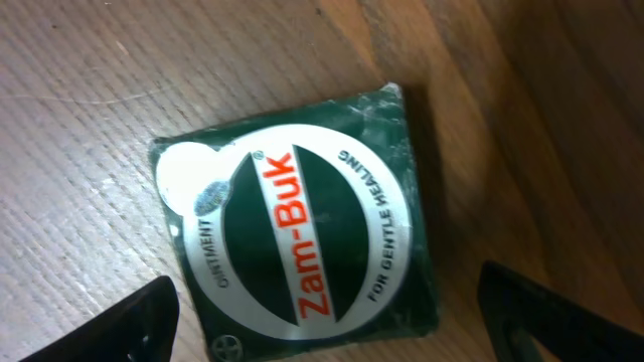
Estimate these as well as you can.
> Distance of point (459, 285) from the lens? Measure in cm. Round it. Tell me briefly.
Approximately 11 cm.
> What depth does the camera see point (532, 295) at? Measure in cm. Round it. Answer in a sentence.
It's about 7 cm away.
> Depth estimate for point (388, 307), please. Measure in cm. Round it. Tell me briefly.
8 cm from the camera.
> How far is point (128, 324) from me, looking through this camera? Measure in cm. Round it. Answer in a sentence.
It's roughly 7 cm from the lens.
